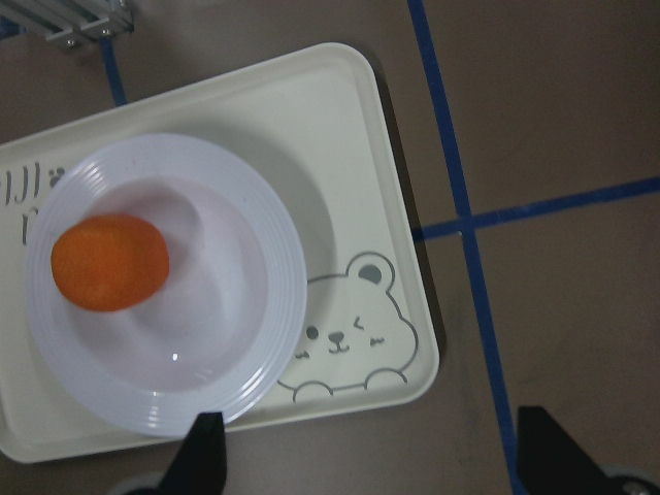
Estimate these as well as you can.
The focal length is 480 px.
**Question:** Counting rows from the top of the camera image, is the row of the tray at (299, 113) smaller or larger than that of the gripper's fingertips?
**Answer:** The row number is smaller for the tray at (299, 113).

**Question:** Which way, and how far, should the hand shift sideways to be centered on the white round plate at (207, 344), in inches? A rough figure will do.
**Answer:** Roughly 4 in left for the white round plate at (207, 344).

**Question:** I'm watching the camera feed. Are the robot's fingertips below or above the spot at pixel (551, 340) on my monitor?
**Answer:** In the camera image, the robot's fingertips are below the spot at pixel (551, 340).

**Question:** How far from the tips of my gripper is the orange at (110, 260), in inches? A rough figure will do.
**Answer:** Roughly 9 in.

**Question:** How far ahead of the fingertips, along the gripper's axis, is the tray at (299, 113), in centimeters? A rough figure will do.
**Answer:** 21 cm ahead.

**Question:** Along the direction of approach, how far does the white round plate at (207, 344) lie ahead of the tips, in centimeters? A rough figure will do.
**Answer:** 21 cm from the fingertips.

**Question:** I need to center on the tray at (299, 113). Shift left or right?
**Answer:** Pretty sure it's left.

